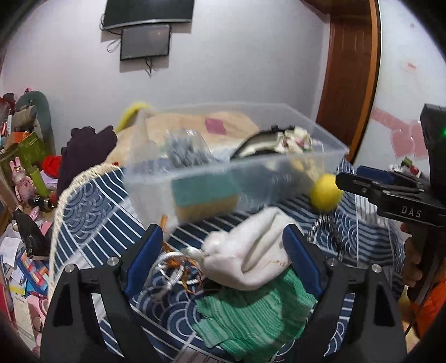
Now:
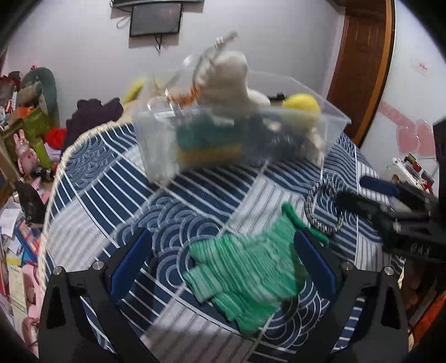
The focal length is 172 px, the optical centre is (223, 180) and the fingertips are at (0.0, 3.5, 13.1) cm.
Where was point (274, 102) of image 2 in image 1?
[268, 135]
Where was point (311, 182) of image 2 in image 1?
[310, 221]
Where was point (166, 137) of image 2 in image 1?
[162, 197]
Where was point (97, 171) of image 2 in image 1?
[96, 222]
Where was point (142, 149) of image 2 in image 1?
[138, 209]
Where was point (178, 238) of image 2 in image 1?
[184, 293]
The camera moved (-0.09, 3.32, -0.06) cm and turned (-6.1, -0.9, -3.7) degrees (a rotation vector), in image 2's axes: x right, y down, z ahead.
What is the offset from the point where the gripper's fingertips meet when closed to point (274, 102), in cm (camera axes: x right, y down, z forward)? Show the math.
Match in image 1: (268, 135)
Lens distortion: too large to triangulate
Estimated depth ≈ 24.3 cm
Right of the camera ≈ 8.1 cm
Down from the camera ≈ -12.4 cm
Offset = (right, down, depth) − fingertips = (8.1, -12.4, 24.3) − (0.0, 3.5, 13.1) = (8.1, -15.9, 11.2) cm
Would the fingertips close on that exact spot? no
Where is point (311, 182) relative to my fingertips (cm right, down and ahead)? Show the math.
Match in image 1: (310, 221)
Lens distortion: too large to triangulate
Estimated depth ≈ 19.1 cm
Right of the camera ≈ 10.8 cm
Down from the camera ≈ 0.3 cm
Offset = (right, down, depth) − fingertips = (10.8, 0.3, 19.1) − (0.0, 3.5, 13.1) = (10.8, -3.2, 6.0) cm
Would the fingertips close on that exact spot? no
